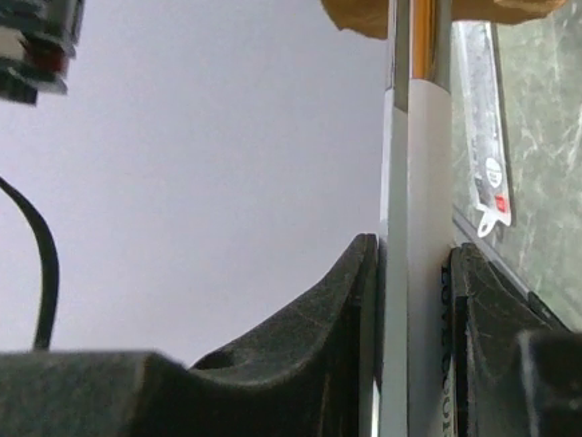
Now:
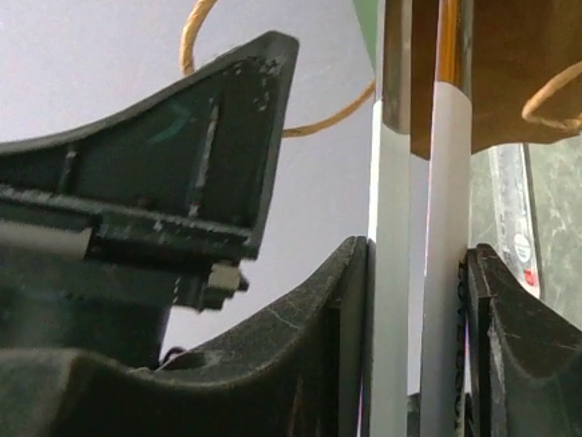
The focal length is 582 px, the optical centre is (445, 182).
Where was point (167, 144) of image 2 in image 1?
moved
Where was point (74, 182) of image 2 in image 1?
moved
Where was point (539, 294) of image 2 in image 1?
[511, 220]
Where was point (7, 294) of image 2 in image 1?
moved
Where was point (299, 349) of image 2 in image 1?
on the gripper
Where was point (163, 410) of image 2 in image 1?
on the gripper
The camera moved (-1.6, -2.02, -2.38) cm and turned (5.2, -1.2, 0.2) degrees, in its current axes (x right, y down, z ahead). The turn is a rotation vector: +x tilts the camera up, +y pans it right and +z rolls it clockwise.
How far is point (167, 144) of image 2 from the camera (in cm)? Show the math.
Same point in image 1: it moved, so can't triangulate
Depth ≈ 19.9 cm
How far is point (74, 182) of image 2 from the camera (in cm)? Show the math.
Same point in image 1: it moved, so can't triangulate
Depth ≈ 18.5 cm
